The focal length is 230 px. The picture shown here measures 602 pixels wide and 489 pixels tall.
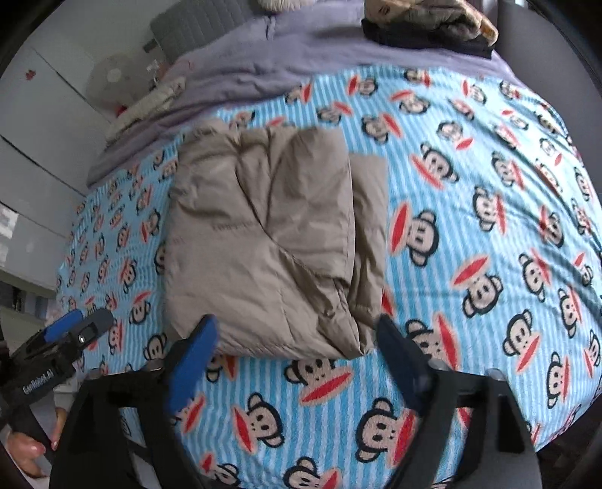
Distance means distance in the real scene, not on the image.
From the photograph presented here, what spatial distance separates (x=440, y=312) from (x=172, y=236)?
35.4 centimetres

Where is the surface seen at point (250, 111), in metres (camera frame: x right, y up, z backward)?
(-0.108, 0.359, -0.485)

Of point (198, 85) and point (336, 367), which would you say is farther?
point (198, 85)

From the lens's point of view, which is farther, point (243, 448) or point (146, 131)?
point (146, 131)

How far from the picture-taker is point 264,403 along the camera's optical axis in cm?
25.9

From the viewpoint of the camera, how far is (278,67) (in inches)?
20.57

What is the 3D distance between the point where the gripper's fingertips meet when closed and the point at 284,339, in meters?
0.09

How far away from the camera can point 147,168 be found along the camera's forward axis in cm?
56.5

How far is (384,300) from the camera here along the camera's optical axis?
268 mm

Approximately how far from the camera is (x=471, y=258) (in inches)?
9.63

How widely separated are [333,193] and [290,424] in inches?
11.02

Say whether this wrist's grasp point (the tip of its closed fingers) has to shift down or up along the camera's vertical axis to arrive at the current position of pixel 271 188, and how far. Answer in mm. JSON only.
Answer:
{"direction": "up", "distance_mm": 108}

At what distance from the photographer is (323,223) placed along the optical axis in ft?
0.73

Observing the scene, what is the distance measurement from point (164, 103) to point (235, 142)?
0.72m

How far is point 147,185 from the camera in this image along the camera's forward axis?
1.740 feet

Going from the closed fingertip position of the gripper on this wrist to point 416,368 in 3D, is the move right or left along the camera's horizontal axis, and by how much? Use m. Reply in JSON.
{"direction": "right", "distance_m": 0.043}

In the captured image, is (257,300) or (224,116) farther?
(224,116)

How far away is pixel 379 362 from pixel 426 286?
110 mm

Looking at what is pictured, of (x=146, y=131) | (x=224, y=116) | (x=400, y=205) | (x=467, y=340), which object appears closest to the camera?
(x=467, y=340)

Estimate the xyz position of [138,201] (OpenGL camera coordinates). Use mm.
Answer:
(-432, 152, -522)

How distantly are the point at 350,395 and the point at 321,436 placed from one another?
65mm

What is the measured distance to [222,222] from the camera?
246mm

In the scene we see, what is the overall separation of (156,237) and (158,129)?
48.6 centimetres

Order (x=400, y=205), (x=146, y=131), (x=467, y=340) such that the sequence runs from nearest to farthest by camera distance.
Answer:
(x=467, y=340)
(x=400, y=205)
(x=146, y=131)

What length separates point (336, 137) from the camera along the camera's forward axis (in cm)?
21.8

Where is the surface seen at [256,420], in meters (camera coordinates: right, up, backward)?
(-0.051, -0.219, -0.250)

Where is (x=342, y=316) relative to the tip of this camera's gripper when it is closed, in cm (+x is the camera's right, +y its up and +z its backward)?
(4.7, -2.4, -9.3)
